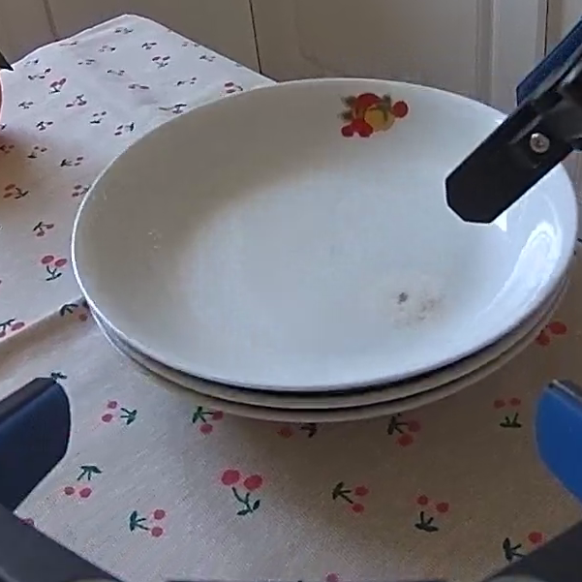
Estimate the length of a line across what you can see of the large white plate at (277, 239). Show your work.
Physical size ~ 17.6 cm
Opposite edges: (74, 236), (574, 236)
Apparent size = 574 - 74 = 500 px
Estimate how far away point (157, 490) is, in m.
0.217
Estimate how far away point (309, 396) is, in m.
0.191
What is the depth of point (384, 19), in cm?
103.9
